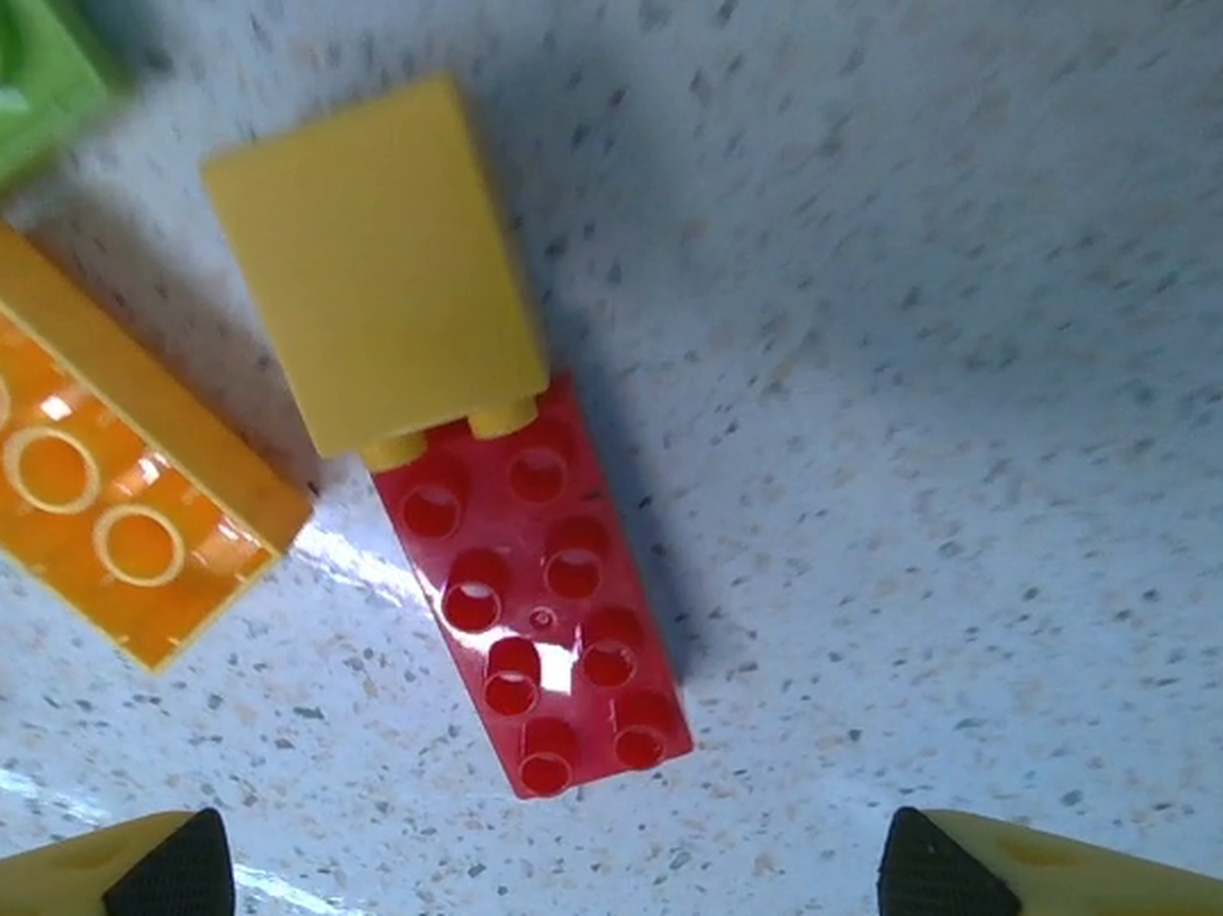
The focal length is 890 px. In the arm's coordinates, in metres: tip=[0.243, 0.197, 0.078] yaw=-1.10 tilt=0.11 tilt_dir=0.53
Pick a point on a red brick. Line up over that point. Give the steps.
Red brick: at (537, 619)
Where the gripper would land: (555, 639)
Error right in the image ≈ -0.003 m
Error up in the image ≈ 0.003 m
Image right, in the arm's axes = (cos(yaw), sin(yaw)) = (cos(-1.10), sin(-1.10)) = (0.454, -0.891)
Image up, in the arm's axes = (-sin(yaw), cos(yaw)) = (0.891, 0.454)
Move = error right * image right + error up * image up = -0.003 * (0.454, -0.891) + 0.003 * (0.891, 0.454) = (0.001, 0.004) m
Goal = tip + move = (0.243, 0.197) + (0.001, 0.004) = (0.244, 0.201) m
Distance to move = sqrt(0.001^2 + 0.004^2) = 0.004 m
Lined up already (within 0.02 m)? 0.004 < 0.02, so yes
